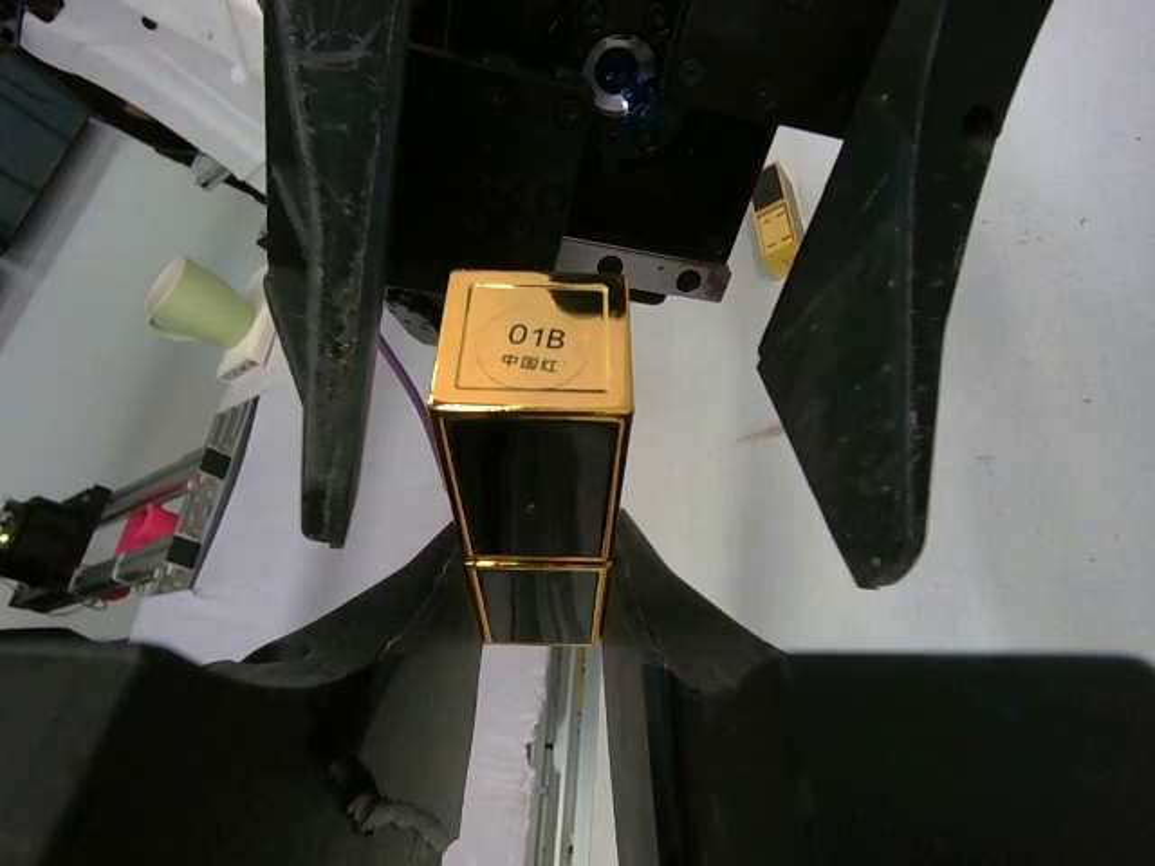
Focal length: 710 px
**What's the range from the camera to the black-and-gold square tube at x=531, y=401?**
3 in

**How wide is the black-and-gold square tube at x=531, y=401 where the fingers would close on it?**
1 in

